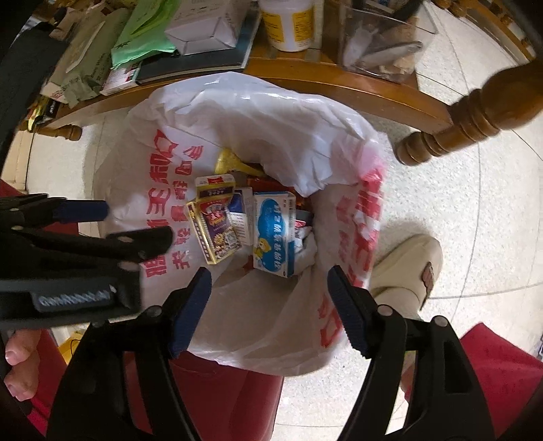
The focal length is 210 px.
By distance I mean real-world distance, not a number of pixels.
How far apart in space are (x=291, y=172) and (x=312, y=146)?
0.068 m

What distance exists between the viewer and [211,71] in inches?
6.78

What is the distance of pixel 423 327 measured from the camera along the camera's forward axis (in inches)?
2.49

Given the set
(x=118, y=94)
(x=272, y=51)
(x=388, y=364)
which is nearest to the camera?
(x=388, y=364)

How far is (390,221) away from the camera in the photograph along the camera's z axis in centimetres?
32.9

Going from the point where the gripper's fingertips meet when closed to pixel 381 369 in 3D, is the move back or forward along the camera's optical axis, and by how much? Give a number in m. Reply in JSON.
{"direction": "back", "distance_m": 0.085}

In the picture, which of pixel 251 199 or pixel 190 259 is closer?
pixel 190 259

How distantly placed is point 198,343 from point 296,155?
0.196 m

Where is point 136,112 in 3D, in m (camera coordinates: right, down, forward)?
(-0.121, -0.094, 0.139)

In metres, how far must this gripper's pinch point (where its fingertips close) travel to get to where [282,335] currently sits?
0.082

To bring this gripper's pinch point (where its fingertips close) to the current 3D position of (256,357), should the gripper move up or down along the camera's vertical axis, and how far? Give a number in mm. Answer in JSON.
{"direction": "down", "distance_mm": 78}

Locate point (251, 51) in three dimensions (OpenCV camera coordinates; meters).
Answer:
(-0.021, -0.177, 0.170)

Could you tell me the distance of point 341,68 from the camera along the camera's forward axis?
0.162 meters

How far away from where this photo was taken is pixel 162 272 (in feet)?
0.696

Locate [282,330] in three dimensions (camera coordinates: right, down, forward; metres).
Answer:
(0.010, 0.106, 0.176)

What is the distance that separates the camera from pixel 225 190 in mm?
273

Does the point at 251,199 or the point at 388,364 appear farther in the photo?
the point at 251,199

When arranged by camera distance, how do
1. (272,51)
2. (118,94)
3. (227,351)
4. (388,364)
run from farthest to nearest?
(118,94) → (272,51) → (227,351) → (388,364)

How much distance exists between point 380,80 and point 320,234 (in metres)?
0.191

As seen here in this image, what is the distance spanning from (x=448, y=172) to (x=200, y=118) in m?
0.442

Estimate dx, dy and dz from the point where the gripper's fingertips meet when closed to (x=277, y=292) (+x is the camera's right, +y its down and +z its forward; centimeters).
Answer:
(0.6, 5.7, 12.0)

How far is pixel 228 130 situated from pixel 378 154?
0.435 ft

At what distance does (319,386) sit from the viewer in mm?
378

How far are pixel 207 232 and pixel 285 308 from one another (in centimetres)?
13.6

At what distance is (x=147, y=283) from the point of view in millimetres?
190

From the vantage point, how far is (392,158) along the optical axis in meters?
0.319

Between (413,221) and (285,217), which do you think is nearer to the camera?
(285,217)
